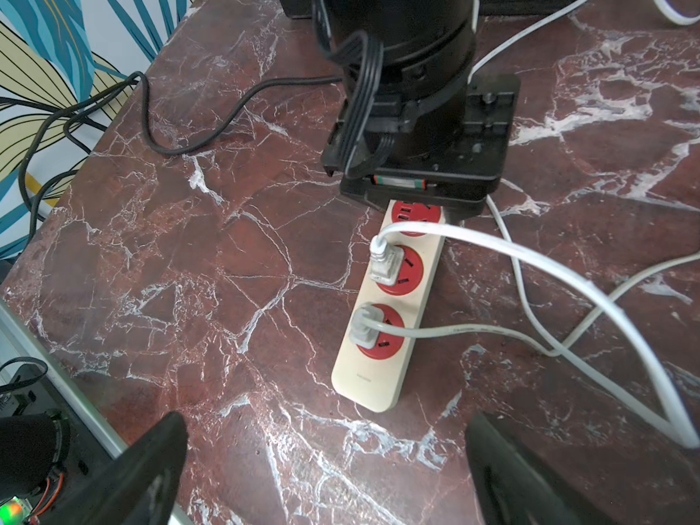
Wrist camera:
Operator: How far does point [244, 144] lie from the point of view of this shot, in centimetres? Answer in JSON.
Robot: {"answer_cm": 34.4}
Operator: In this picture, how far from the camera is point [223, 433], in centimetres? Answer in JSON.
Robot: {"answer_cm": 24.8}
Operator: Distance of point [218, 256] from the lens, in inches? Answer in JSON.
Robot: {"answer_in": 12.0}
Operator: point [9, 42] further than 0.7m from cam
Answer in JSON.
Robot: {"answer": false}
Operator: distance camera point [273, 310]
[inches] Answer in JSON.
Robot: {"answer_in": 10.7}
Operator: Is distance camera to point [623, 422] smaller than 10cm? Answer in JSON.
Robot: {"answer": false}
